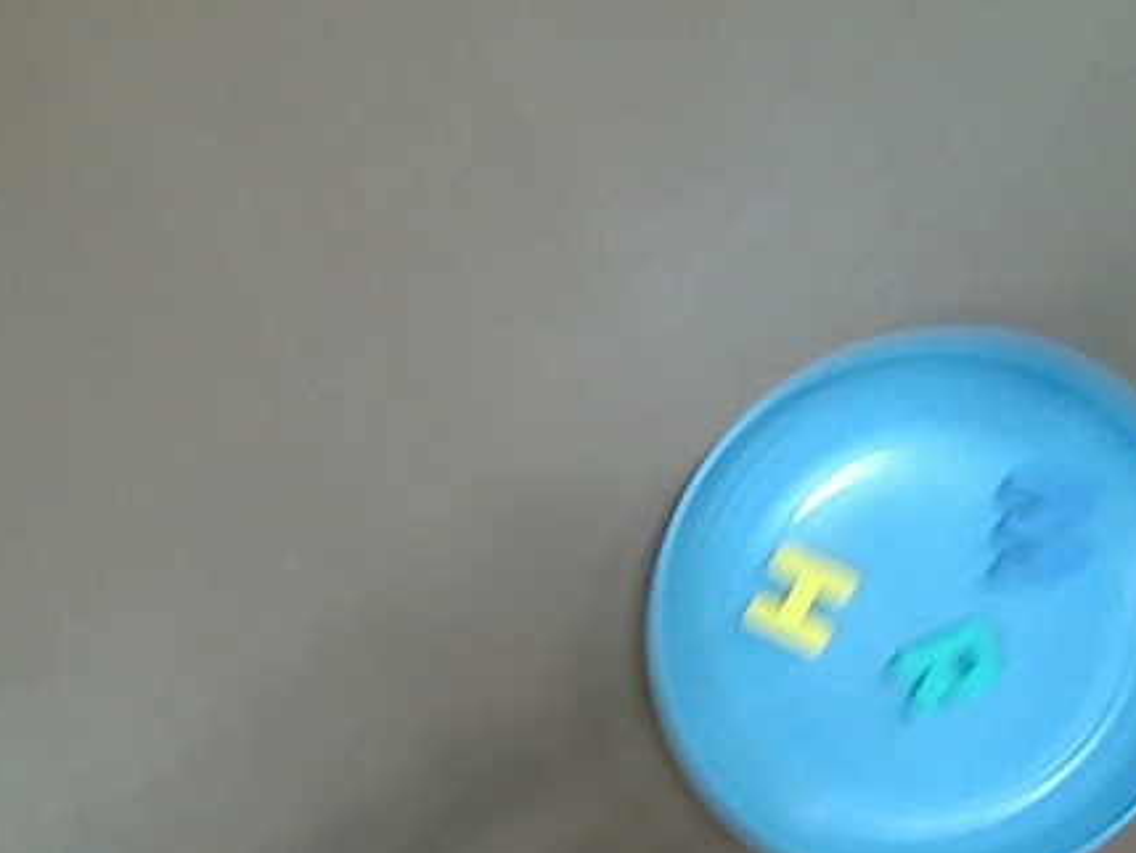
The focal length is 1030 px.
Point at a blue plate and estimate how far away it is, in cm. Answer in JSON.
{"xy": [941, 597], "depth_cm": 37.4}
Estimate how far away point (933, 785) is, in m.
0.379
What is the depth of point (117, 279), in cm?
37.4
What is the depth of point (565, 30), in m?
0.361
